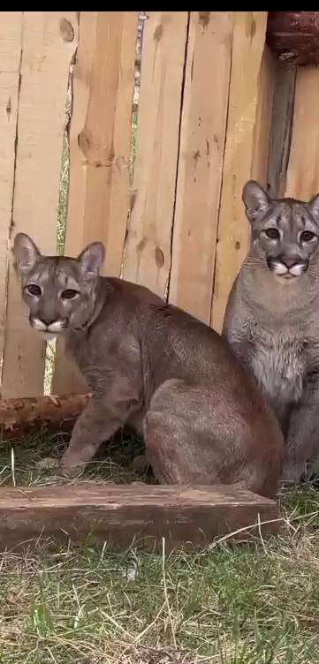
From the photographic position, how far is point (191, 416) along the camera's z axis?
5638 millimetres

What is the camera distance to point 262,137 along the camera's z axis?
7.00m

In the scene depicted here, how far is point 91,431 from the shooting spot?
6.38 m

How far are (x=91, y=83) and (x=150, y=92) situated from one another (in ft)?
1.20

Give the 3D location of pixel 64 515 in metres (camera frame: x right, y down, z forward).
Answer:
(-0.39, 0.75, 4.74)

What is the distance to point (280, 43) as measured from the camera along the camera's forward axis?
22.5 ft

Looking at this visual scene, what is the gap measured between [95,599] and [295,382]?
95.3 inches

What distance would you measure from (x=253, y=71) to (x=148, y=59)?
2.04 ft

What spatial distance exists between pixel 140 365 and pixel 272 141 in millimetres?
1716

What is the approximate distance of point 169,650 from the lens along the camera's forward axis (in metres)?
4.03

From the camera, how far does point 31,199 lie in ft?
21.7

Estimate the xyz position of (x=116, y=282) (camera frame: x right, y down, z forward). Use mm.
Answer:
(-249, -283, 6682)

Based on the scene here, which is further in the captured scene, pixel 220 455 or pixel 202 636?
pixel 220 455

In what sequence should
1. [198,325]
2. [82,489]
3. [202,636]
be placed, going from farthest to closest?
1. [198,325]
2. [82,489]
3. [202,636]

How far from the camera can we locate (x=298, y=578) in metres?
4.85

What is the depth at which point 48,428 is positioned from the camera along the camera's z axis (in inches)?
266

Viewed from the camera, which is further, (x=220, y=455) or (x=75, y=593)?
(x=220, y=455)

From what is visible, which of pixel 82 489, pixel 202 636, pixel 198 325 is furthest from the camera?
pixel 198 325

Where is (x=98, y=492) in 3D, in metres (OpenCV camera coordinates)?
(-0.26, 0.69, 4.97)

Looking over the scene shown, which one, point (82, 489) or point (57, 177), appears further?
point (57, 177)

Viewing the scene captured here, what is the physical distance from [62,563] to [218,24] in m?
3.58

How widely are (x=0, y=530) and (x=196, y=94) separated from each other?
3225mm

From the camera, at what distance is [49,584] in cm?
445
